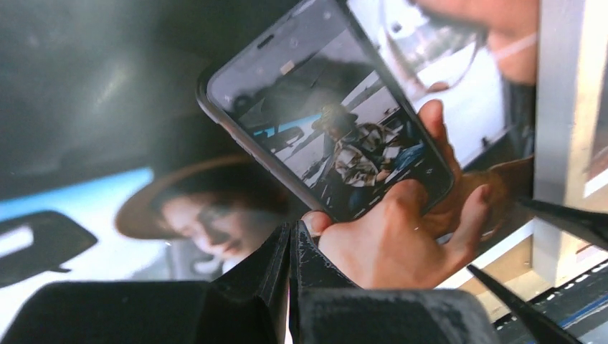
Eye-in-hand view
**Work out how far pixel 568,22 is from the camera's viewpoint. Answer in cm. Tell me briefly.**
Approximately 13.6 cm.

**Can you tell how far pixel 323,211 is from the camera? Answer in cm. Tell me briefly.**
About 16.7 cm from the camera.

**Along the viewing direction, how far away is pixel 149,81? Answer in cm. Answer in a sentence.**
Its depth is about 11.5 cm.

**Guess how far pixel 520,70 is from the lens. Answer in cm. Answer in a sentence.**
I'd estimate 15.9 cm.

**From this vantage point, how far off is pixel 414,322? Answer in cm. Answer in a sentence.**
It's roughly 3.0 cm from the lens.

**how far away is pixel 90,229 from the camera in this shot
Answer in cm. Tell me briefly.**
Estimated at 13.5 cm.

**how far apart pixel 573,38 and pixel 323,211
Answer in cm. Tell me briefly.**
Roughly 14.0 cm in a straight line.

